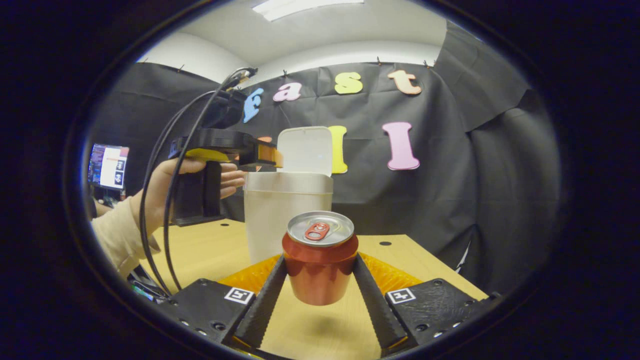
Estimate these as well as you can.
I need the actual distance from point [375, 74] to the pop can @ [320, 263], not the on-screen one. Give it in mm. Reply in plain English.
Straight-line distance, point [375, 74] to the pop can @ [320, 263]: 1246 millimetres.
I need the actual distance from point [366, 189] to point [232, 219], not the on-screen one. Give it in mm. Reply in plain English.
Straight-line distance, point [366, 189] to point [232, 219]: 894 millimetres.
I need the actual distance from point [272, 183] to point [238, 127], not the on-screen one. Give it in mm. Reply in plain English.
Straight-line distance, point [272, 183] to point [238, 127]: 1042 millimetres.
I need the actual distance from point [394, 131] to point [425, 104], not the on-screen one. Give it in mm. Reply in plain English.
Straight-line distance, point [394, 131] to point [425, 104]: 327 millimetres.
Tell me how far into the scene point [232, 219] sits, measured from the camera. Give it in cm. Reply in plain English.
Relative to the camera, point [232, 219] sits at a depth of 95.2 centimetres.
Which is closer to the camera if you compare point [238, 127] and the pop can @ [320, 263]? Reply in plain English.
Of point [238, 127] and the pop can @ [320, 263], the camera is closer to the pop can @ [320, 263].
